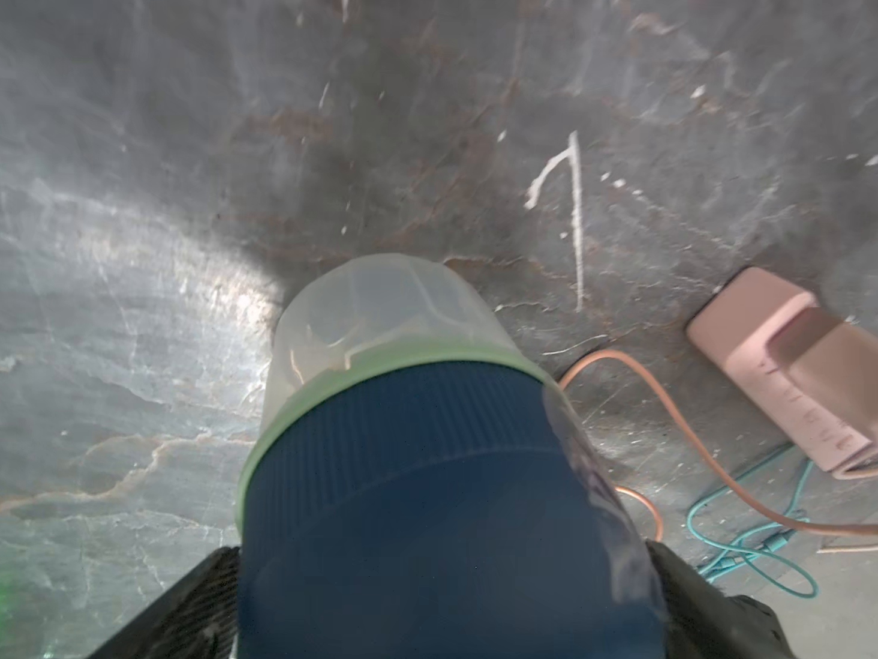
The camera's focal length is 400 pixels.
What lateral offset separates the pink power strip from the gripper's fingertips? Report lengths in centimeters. 13.4 to the right
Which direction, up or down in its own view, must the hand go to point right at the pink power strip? up
